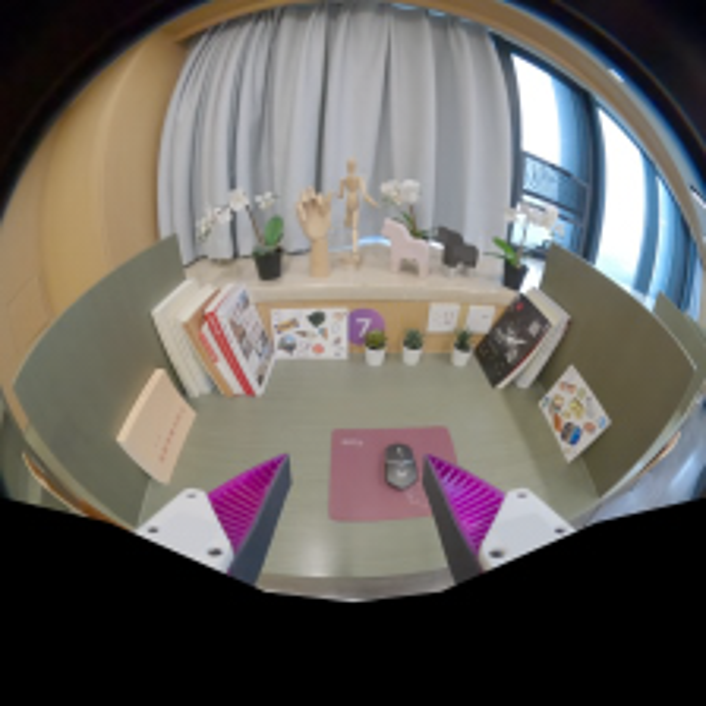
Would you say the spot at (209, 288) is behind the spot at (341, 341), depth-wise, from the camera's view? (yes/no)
no

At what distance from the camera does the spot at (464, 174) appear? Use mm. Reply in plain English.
829 millimeters or so.

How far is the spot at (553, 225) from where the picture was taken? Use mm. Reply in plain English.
Its depth is about 542 millimeters.

